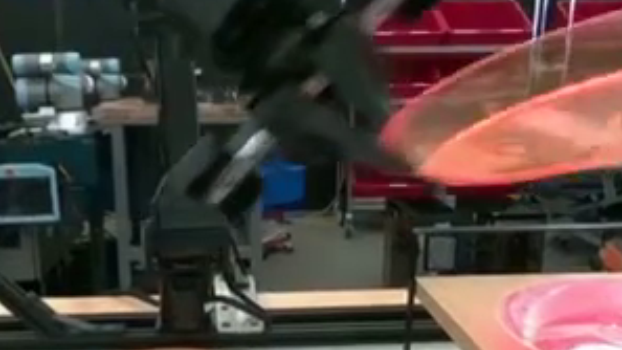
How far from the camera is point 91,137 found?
8.390ft

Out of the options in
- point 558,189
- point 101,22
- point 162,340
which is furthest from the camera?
point 101,22

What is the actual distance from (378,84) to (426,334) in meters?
0.438

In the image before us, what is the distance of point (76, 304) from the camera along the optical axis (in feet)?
2.542

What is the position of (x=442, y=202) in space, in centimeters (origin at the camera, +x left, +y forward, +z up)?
(-56.2, 309.0, -12.8)

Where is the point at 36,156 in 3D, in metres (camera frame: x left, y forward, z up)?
(1.044, 2.487, 0.077)

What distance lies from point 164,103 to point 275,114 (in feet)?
1.144

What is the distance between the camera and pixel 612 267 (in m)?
2.413

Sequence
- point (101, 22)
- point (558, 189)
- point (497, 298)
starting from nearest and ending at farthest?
1. point (497, 298)
2. point (558, 189)
3. point (101, 22)

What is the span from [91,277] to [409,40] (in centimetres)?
238.4

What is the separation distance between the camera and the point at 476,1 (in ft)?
13.965

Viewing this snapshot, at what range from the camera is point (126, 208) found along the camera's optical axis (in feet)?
8.946

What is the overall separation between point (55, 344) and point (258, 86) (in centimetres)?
43.2

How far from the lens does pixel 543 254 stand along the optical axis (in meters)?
3.112

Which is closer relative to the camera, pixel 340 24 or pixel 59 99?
pixel 340 24

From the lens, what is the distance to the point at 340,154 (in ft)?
1.155

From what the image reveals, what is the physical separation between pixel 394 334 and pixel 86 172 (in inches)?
82.06

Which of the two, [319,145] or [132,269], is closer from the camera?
[319,145]

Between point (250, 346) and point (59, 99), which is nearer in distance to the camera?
point (250, 346)

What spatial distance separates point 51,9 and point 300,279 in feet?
7.837

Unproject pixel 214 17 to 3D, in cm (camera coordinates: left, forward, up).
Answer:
(4.9, 34.6, 7.8)

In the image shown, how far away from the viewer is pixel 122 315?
72.6 centimetres

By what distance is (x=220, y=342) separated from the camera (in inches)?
26.78
